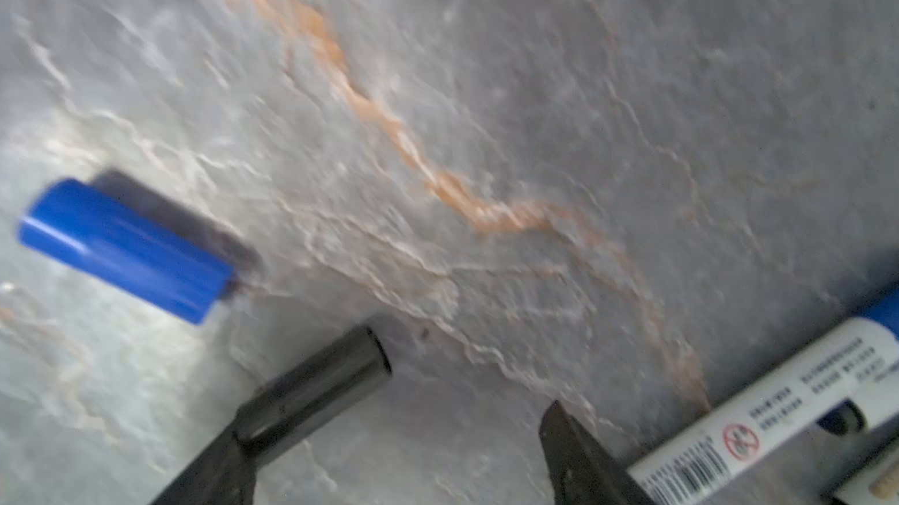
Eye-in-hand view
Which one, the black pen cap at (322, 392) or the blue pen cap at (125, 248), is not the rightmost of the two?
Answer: the blue pen cap
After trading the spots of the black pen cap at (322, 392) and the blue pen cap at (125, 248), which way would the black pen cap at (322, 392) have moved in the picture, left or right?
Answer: left
